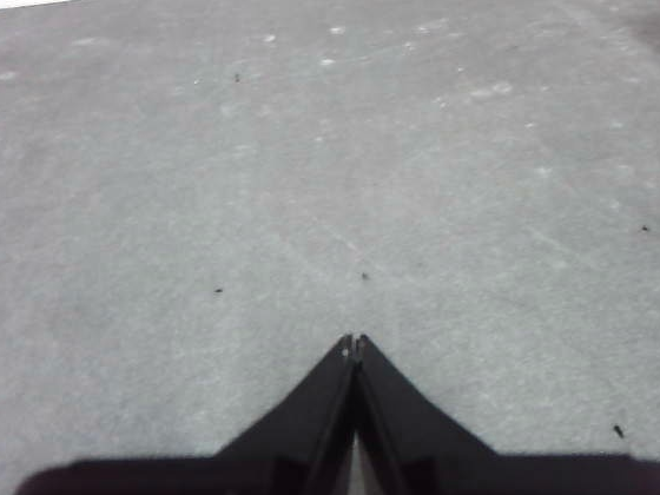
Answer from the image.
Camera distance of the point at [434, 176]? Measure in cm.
I'd say 31.9 cm.

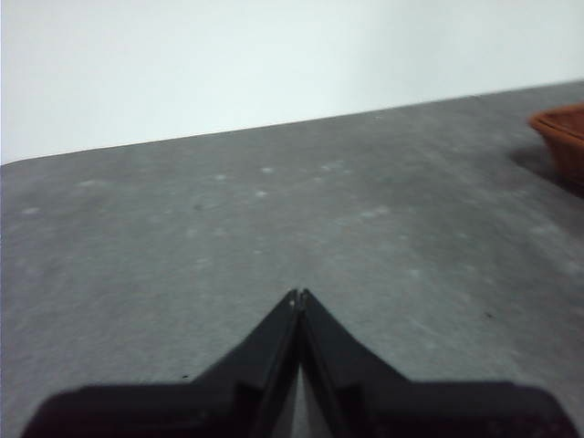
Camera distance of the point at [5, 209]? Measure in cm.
I'd say 52.8 cm.

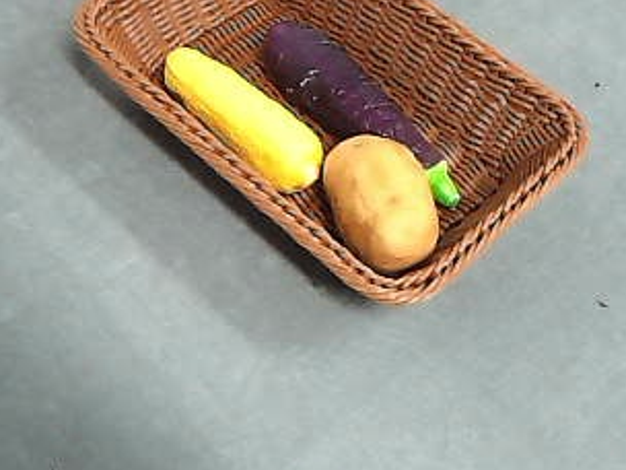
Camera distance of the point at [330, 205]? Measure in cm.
I'd say 59.7 cm.

